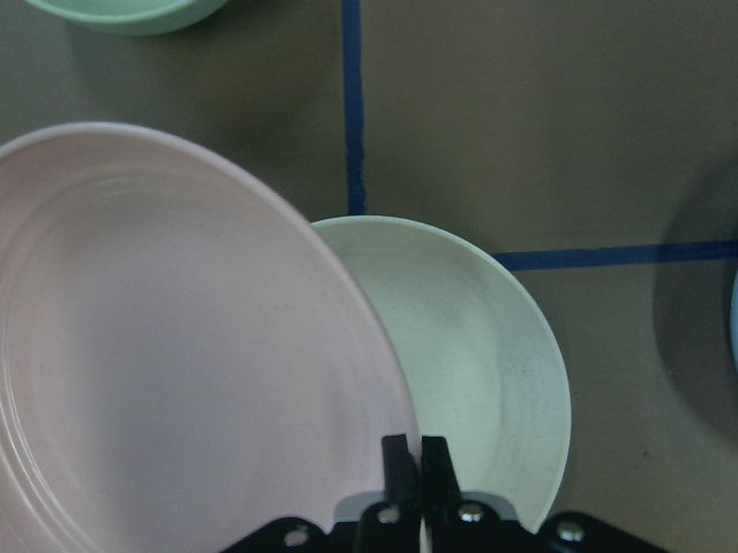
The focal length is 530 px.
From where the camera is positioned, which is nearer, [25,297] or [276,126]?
[25,297]

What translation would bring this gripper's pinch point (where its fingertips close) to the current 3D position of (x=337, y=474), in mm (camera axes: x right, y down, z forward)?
(-24, 7, 16)

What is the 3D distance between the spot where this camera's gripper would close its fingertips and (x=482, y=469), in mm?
131

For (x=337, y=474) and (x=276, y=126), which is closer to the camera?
(x=337, y=474)

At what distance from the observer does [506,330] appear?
0.867 feet

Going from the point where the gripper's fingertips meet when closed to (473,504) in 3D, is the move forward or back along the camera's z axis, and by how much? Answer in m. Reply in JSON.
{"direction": "back", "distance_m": 0.044}

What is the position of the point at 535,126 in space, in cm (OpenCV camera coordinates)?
(8.6, -8.0, 28.4)

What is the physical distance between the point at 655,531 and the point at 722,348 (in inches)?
4.23

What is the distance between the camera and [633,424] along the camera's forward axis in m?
0.291

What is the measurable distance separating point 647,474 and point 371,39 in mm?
278

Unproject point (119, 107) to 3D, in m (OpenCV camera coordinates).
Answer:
(-0.131, -0.086, 0.273)

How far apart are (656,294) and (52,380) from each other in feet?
0.938

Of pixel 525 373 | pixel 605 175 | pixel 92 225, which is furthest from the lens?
pixel 605 175

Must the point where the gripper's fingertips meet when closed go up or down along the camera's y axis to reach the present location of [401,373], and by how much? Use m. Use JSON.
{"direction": "up", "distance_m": 0.030}

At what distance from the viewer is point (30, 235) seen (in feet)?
0.550

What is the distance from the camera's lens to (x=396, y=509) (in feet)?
0.381

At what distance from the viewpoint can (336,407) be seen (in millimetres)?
173

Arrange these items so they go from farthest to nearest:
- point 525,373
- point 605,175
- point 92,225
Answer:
point 605,175, point 525,373, point 92,225

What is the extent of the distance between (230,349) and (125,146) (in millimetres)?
69

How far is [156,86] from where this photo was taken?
0.274 metres

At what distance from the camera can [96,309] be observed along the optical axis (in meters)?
0.176

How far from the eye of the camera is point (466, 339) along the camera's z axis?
0.274 metres

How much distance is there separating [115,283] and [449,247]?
145 mm

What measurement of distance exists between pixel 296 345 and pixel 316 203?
124mm

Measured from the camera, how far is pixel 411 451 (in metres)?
0.150

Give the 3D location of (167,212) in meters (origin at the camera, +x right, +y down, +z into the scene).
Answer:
(-0.063, -0.019, 0.162)

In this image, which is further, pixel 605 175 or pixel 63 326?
pixel 605 175
